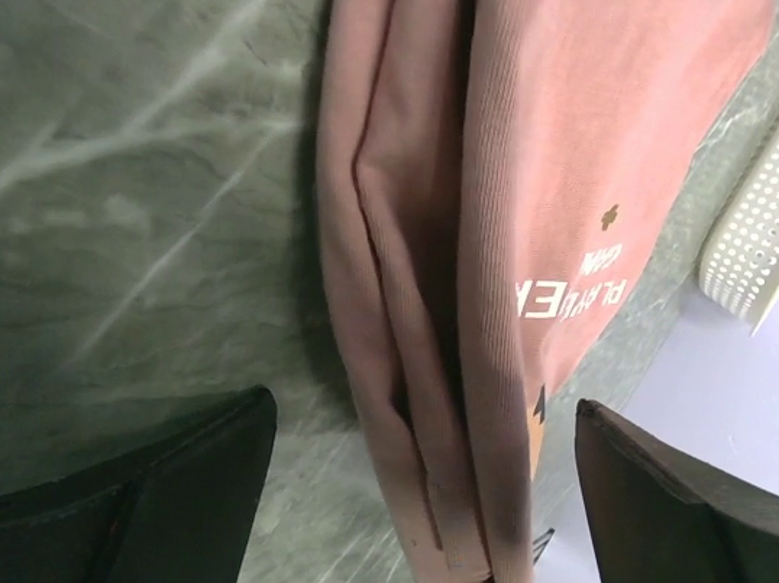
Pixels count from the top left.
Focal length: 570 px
the wrinkled pink cloth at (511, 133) distance from fingertips	7 centimetres
